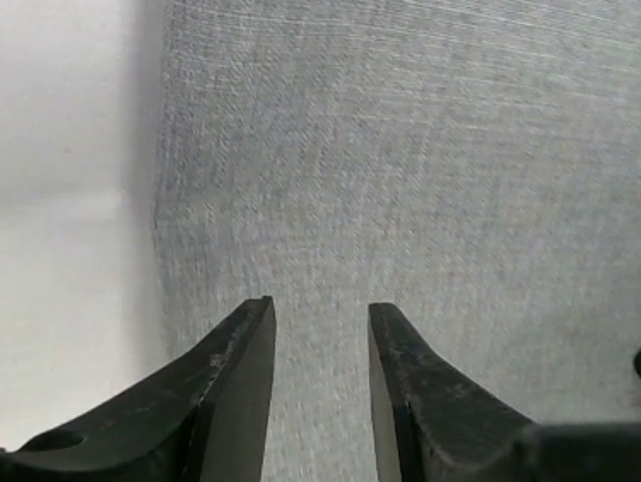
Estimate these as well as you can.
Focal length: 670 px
**Question:** What is the true 3D distance from point (154, 211) to point (294, 431)?
**Answer:** roughly 9.9 centimeters

**Question:** Point (364, 214) further away than point (554, 205)? Return a boolean.
**Answer:** false

**Question:** Along the viewing direction, how far away is point (2, 368)?
**Answer:** roughly 18.7 centimeters

**Question:** Tell me if point (638, 111) is nearer to the camera than 10 centimeters. Return a boolean.
**Answer:** false

**Question:** Measure the straight-line distance from point (2, 368) to point (84, 342).
**Answer:** roughly 2.2 centimeters

**Question:** How far is point (554, 205) to point (638, 111)?
**Answer:** roughly 4.7 centimeters

**Question:** Does point (154, 211) lie farther from the camera than point (294, 431)? Return a boolean.
**Answer:** false

